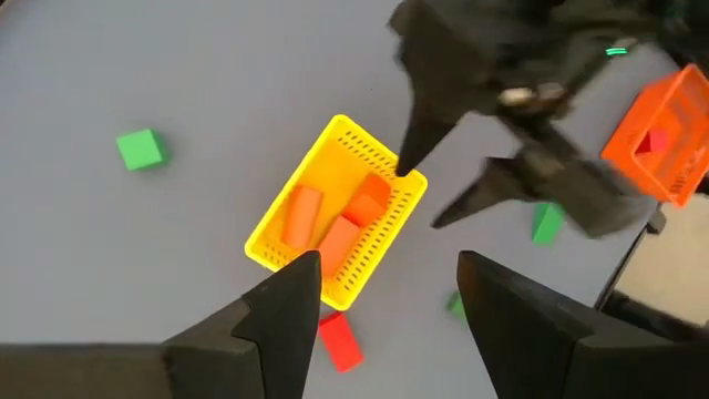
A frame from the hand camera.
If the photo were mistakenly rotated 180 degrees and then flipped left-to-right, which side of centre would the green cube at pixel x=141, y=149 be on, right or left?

Left

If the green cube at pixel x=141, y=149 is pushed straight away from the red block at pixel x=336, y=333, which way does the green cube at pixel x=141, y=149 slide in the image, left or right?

Left

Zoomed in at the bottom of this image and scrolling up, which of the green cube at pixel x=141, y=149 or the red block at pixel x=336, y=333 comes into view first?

The red block

